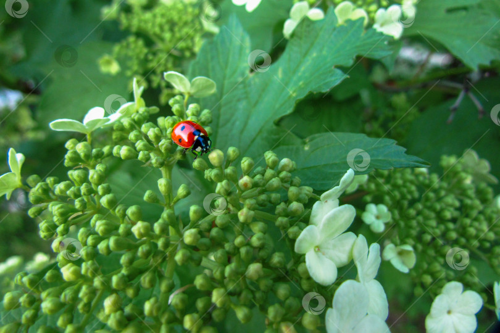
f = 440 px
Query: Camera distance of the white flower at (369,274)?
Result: 66 mm
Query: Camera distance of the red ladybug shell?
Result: 73 mm
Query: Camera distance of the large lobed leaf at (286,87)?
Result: 86 mm
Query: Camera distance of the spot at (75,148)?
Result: 76 mm
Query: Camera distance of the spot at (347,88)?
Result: 106 mm
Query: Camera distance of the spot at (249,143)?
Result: 86 mm
